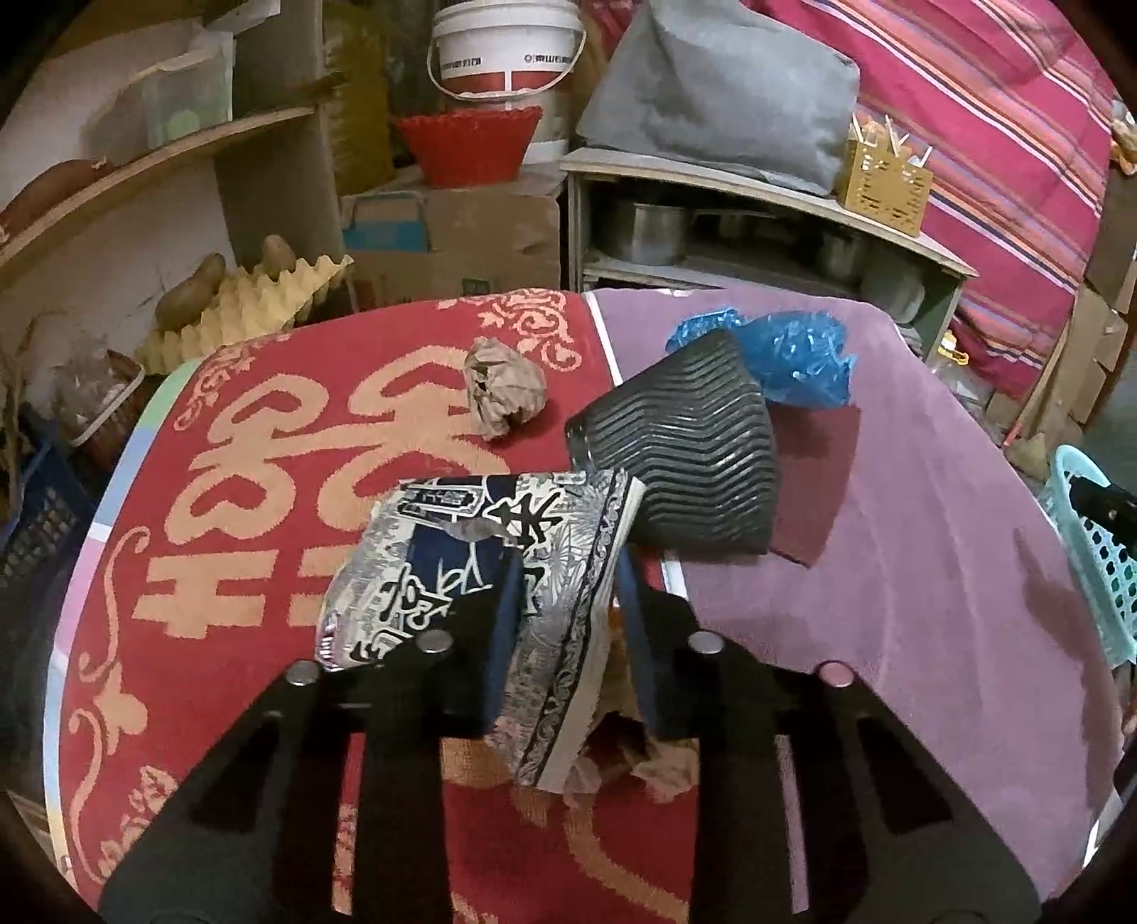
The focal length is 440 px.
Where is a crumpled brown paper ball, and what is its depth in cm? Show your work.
Position in the image: (504, 397)
Endpoints: (474, 342), (523, 423)
Apparent size = √((523 − 474)² + (423 − 342)²) = 95 px
True size ≈ 4.8 cm
Distance = focal length × true size / apparent size = 440 × 4.8 / 95 = 22.2 cm
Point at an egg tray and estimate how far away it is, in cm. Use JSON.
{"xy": [241, 305], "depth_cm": 47.4}
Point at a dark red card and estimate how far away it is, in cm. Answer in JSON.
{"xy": [816, 490], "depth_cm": 17.7}
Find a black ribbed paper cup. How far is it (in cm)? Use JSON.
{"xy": [681, 476], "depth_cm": 14.8}
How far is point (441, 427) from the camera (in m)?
0.235
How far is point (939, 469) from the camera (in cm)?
22.0
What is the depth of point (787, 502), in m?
0.178
